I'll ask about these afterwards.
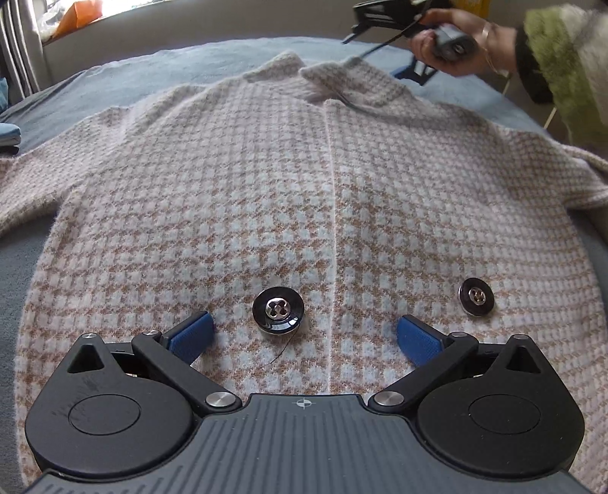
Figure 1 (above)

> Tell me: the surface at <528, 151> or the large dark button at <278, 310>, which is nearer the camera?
large dark button at <278, 310>
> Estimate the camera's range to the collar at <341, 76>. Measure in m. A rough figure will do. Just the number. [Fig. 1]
0.32
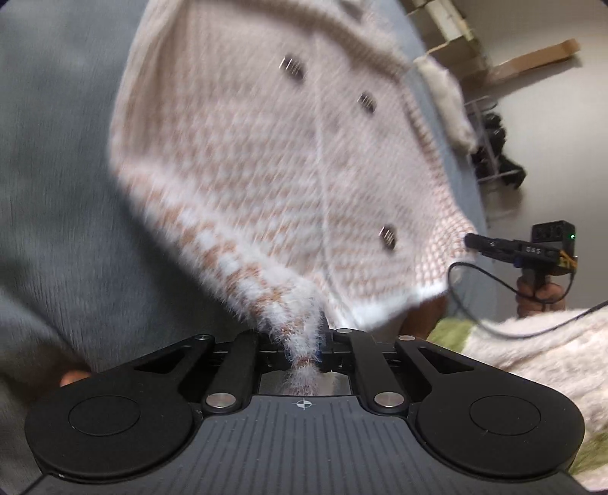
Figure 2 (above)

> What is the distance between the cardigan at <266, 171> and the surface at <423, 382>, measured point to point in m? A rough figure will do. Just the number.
0.18
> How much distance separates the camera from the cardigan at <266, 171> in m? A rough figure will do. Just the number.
0.21
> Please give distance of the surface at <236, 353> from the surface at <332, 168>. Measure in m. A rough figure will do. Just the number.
0.21
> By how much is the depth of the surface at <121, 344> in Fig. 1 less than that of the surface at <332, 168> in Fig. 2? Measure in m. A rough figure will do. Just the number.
0.17
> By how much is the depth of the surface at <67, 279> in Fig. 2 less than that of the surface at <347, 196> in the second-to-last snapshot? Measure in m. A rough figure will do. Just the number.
0.07
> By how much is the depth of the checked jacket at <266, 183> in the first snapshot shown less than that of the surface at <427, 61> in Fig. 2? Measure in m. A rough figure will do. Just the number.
0.34
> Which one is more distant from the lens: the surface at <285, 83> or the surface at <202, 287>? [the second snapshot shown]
surface at <285, 83>
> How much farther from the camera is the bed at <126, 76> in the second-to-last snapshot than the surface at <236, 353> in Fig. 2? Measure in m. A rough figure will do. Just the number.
0.31
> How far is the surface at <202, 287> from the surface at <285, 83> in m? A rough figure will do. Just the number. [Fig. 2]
0.20
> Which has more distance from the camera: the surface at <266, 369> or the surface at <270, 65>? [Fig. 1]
surface at <270, 65>
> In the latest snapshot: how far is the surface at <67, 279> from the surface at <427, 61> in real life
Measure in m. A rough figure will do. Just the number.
0.78
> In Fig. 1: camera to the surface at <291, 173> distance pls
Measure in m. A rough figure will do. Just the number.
0.21
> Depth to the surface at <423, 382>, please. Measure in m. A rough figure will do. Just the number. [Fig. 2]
0.07
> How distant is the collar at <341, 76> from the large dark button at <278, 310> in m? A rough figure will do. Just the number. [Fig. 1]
0.32
